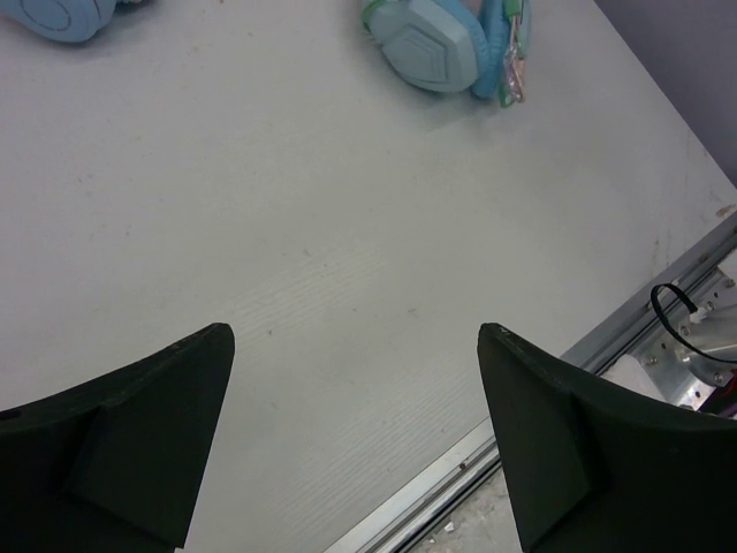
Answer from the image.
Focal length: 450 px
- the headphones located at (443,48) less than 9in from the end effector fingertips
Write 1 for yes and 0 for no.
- 0
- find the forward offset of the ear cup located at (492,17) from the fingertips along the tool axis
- 404mm
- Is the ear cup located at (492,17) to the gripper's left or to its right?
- Right
